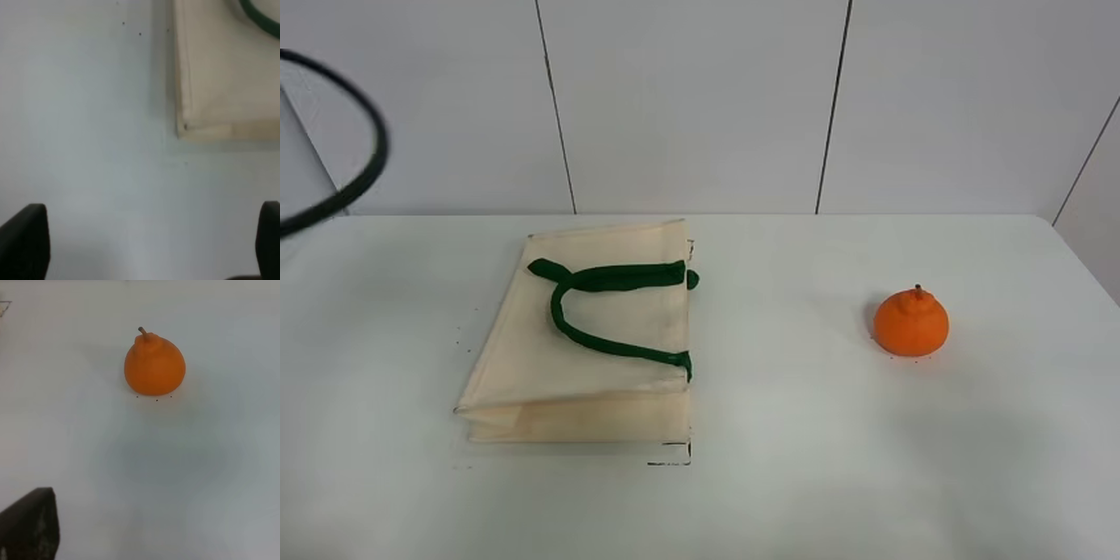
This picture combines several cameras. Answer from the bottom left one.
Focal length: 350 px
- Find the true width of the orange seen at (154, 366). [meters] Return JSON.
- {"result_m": 0.082}
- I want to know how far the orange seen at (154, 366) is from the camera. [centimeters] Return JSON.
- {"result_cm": 45.5}
